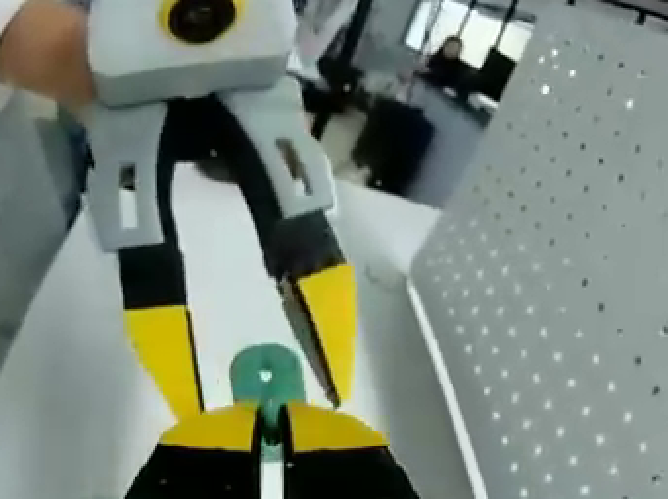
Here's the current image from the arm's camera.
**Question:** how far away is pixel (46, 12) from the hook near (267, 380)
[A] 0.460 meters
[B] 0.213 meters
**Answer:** B

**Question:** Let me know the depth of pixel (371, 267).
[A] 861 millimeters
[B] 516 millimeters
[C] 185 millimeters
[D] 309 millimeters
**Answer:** B

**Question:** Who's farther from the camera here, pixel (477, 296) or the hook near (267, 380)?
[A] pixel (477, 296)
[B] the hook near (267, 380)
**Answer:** A

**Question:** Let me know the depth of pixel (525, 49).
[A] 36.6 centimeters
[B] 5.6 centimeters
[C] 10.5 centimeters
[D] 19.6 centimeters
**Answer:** A

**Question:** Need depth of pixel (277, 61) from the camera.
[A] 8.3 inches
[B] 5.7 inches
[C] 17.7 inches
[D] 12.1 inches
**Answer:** B

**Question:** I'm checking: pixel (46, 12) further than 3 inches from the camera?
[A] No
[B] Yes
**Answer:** B

